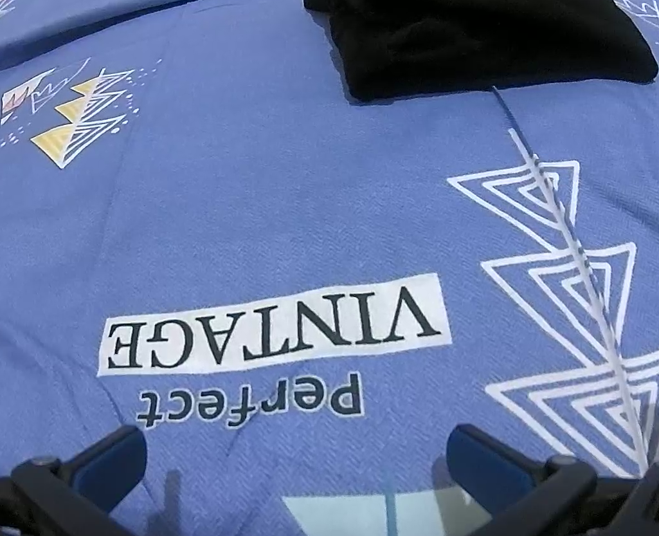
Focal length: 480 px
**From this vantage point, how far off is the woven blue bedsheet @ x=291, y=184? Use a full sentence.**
The range from the camera to the woven blue bedsheet @ x=291, y=184 is 26.4 cm.

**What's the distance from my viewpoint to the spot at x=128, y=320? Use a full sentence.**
In this image, the depth of the spot at x=128, y=320 is roughly 22.7 cm.

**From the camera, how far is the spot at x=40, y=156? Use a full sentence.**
From the lens, the spot at x=40, y=156 is about 32.8 cm away.

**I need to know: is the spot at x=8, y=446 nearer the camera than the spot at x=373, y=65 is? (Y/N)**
Y.

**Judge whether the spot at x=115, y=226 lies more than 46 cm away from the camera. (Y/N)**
N.

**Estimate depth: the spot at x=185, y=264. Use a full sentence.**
The distance from the camera to the spot at x=185, y=264 is 24.3 cm.

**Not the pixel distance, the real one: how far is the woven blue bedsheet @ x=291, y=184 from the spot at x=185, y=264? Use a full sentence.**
The straight-line distance between the woven blue bedsheet @ x=291, y=184 and the spot at x=185, y=264 is 7.3 cm.

